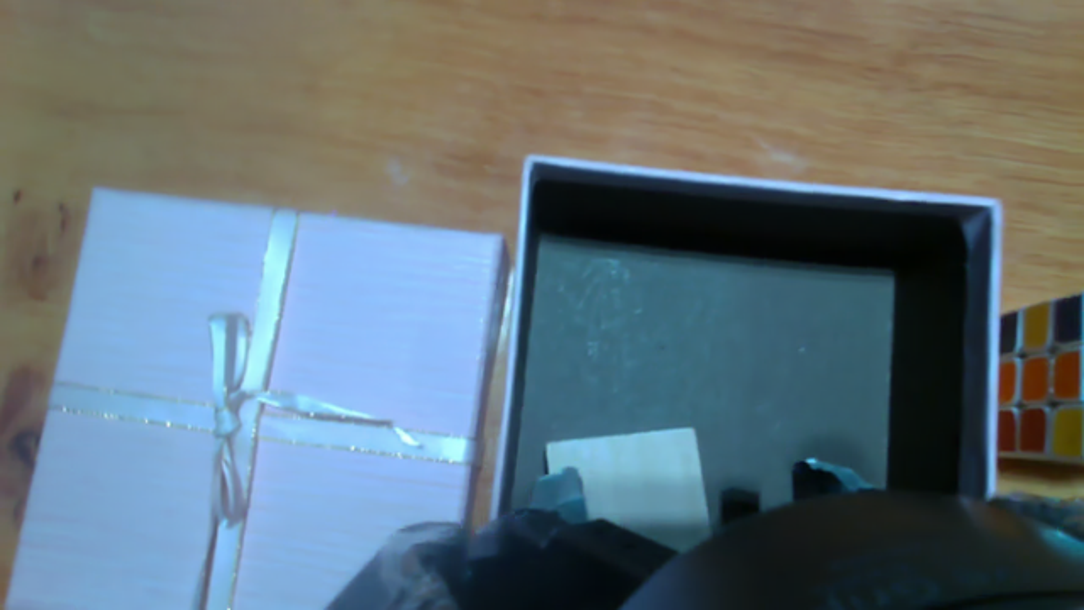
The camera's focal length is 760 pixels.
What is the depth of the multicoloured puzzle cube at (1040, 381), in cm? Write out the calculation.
Actual size ≈ 5.4 cm
Edges: (1040, 304), (1040, 458)
Size in the image = 458 - 304 = 154 px
Depth = focal length · actual size / size in the image = 760 · 5.4 / 154 = 26.6 cm
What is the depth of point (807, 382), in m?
0.297
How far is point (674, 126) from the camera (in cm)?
31.6
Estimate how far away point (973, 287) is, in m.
0.241
